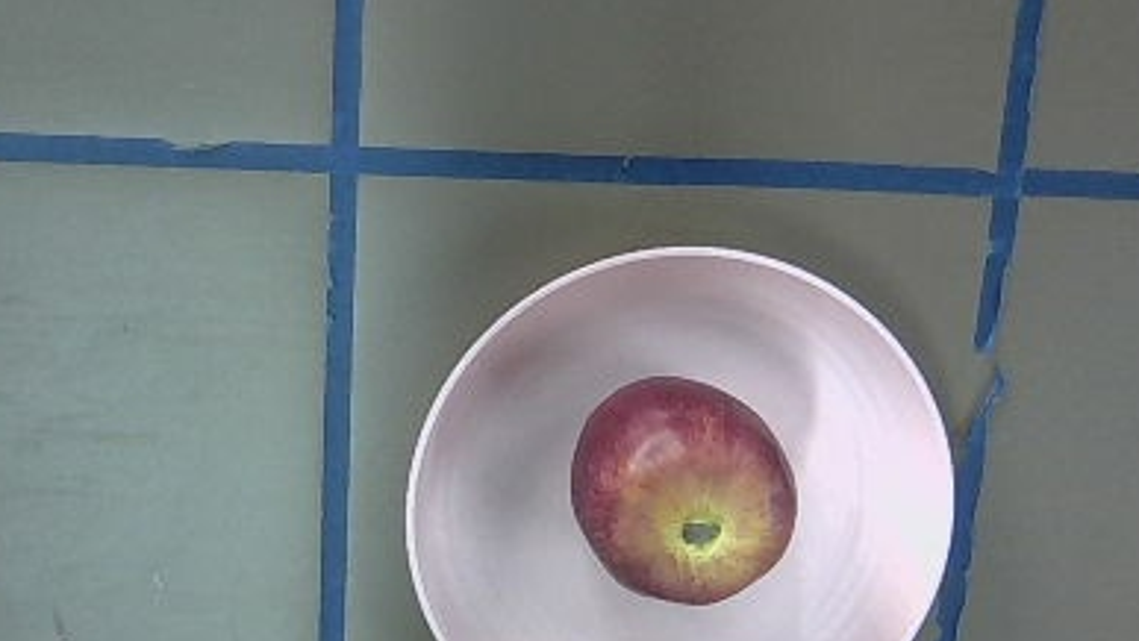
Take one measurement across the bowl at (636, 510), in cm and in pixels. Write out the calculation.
Actual span: about 19.4 cm
Edge pixels: (407, 510), (952, 510)
Span in pixels = 952 - 407 = 545 px
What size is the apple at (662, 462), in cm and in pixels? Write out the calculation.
Actual span: about 7.7 cm
Edge pixels: (615, 391), (745, 587)
Span in pixels = sqrt((745 - 615)^2 + (587 - 391)^2) = 235 px
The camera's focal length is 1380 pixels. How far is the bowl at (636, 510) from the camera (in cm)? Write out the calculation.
Depth = focal length * actual span / span in pixels = 1380 * 19.4 / 545 = 49.1 cm
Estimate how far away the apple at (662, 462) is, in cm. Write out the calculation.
Depth = focal length * actual span / span in pixels = 1380 * 7.7 / 235 = 45.2 cm
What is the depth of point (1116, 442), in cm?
51.4
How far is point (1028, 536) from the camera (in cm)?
52.2
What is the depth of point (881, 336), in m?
0.472
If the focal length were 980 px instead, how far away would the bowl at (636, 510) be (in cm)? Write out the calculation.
Depth = focal length * actual span / span in pixels = 980 * 19.4 / 545 = 34.9 cm
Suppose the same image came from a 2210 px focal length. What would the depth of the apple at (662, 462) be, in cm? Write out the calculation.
Depth = focal length * actual span / span in pixels = 2210 * 7.7 / 235 = 72.4 cm
